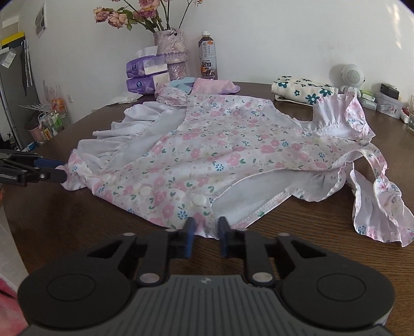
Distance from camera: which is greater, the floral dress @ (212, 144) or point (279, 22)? Point (279, 22)
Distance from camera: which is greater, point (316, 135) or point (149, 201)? Point (316, 135)
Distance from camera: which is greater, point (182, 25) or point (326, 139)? Point (182, 25)
